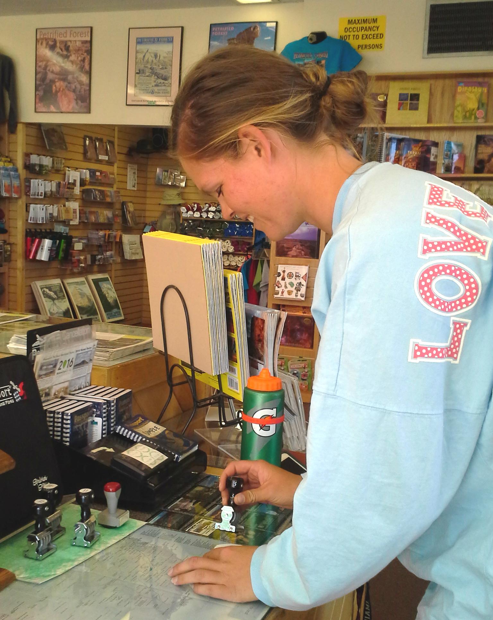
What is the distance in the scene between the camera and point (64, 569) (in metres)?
1.01

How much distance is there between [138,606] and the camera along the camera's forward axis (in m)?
0.92

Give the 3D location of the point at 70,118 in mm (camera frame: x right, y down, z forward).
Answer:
(-1642, -1780, 5402)

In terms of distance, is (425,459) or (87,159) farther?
(87,159)

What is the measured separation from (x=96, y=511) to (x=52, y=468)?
0.43 ft

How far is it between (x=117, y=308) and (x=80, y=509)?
21.7 feet

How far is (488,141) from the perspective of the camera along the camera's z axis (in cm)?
478

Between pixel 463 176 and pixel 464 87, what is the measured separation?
27.5 inches

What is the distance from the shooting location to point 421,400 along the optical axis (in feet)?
2.28

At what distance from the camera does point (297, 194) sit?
1011 mm

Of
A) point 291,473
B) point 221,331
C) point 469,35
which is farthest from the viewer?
point 469,35

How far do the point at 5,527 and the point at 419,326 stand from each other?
0.87 m

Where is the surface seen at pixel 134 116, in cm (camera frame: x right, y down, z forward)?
(-100, -173, 520)

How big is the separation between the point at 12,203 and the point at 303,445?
515cm

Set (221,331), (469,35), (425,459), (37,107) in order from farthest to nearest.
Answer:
1. (37,107)
2. (469,35)
3. (221,331)
4. (425,459)

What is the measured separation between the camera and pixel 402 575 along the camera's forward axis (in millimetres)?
3025

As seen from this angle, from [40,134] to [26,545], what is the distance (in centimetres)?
579

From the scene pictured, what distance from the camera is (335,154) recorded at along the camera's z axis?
984 mm

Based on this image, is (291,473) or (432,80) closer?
(291,473)

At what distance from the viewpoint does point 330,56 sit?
4480 mm

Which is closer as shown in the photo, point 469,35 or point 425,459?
point 425,459

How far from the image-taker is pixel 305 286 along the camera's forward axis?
212 inches

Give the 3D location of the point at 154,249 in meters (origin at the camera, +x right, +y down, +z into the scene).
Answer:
(-0.26, -0.17, 1.62)
